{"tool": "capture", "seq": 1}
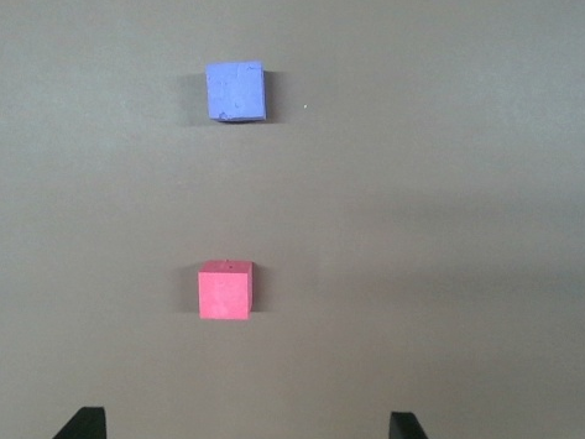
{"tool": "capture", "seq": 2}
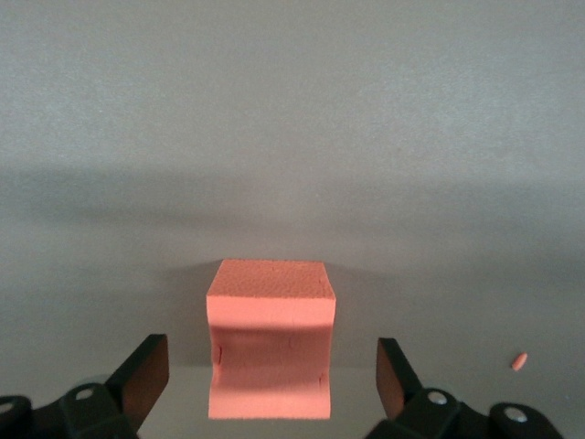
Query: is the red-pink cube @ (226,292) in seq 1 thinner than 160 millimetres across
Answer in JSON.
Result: {"answer": true}
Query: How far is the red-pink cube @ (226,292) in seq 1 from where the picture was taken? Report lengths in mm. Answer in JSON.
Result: {"answer_mm": 581}
